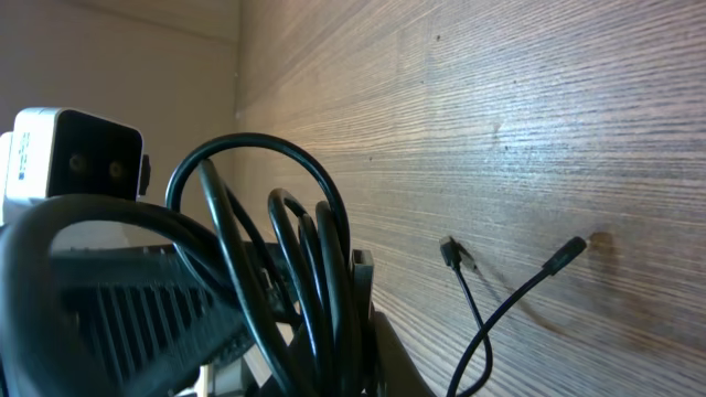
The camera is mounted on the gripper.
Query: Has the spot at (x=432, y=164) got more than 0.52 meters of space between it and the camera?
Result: No.
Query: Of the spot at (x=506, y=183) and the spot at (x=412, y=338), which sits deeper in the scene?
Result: The spot at (x=412, y=338) is farther.
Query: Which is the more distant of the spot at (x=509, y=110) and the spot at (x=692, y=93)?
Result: The spot at (x=509, y=110), it's more distant.
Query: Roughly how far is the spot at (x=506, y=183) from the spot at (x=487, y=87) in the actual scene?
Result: Roughly 0.061 meters.
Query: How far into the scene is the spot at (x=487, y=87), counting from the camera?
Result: I'd say 0.219 meters.
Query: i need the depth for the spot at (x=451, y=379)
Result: Around 0.235 meters.
